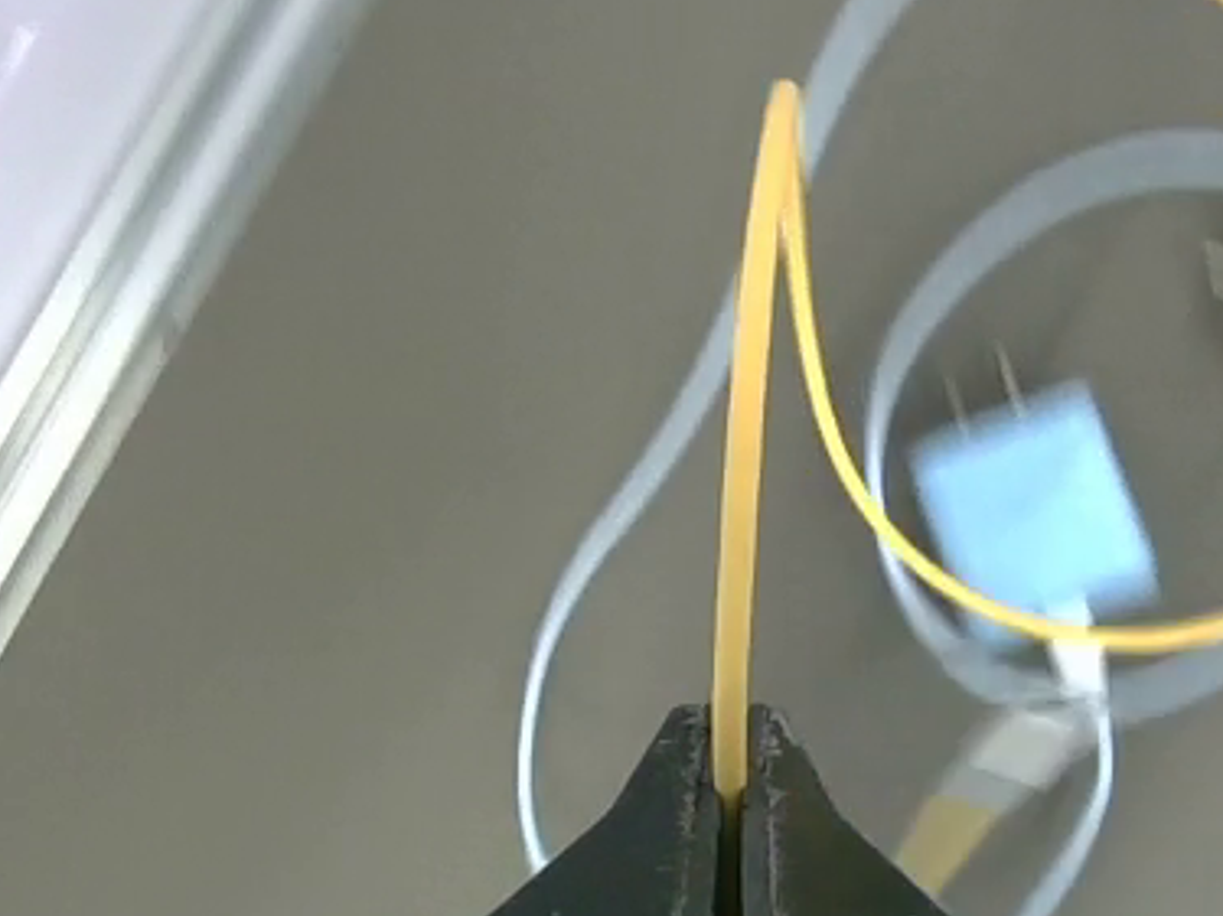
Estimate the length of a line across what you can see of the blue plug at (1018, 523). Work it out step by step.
Physical span ≈ 4.2 cm
Endpoints: (937, 552), (1128, 485)
Span in the image = √((1128 − 937)² + (552 − 485)²) = 202 px
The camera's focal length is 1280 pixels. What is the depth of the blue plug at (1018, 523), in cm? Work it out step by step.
Distance = focal length × physical span / span in the image = 1280 × 4.2 / 202 = 26.6 cm
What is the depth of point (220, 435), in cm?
31.4
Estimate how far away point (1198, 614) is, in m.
0.289
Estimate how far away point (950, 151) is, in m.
0.301
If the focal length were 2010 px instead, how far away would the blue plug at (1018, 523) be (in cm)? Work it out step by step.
Distance = focal length × physical span / span in the image = 2010 × 4.2 / 202 = 41.8 cm
